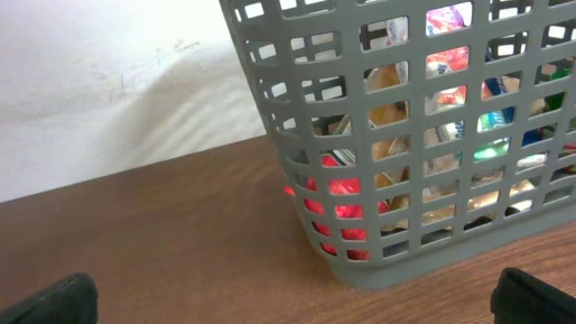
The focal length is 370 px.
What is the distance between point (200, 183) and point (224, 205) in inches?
3.27

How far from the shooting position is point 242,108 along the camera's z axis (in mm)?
611

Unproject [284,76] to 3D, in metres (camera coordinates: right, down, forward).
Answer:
(-0.002, -0.045, 0.195)

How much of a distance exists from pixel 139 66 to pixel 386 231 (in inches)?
17.91

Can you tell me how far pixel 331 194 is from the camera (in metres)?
0.238

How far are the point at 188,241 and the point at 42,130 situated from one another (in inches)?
13.22

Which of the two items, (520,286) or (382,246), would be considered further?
(382,246)

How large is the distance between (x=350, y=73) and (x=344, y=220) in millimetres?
107

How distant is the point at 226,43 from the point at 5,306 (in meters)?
0.421

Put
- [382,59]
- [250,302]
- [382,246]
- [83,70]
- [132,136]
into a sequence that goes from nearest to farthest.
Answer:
[382,59], [382,246], [250,302], [83,70], [132,136]

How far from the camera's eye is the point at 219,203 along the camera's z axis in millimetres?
473

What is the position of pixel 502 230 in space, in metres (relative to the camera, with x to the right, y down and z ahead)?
(0.183, 0.058, 0.298)

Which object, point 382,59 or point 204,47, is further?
point 204,47

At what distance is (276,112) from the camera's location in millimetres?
220

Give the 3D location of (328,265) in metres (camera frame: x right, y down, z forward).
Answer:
(0.039, 0.097, 0.339)

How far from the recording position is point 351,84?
188 mm

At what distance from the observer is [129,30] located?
1.750 ft

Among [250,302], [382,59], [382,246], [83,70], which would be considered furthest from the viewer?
[83,70]

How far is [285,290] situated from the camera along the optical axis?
12.77 inches

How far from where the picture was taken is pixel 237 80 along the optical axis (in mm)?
589

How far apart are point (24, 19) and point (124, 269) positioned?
1.218ft

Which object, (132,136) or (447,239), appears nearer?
(447,239)

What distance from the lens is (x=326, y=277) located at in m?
0.327
